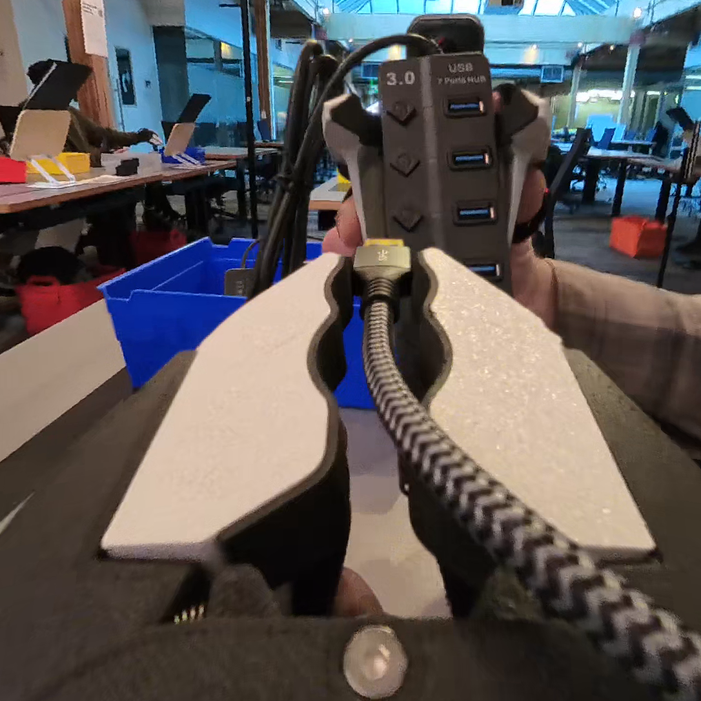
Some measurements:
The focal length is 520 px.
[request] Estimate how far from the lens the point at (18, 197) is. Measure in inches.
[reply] 82.3
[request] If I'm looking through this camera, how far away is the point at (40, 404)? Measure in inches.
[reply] 19.0
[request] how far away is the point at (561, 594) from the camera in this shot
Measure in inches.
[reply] 2.2
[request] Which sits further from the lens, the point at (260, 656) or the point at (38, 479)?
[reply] point at (38, 479)
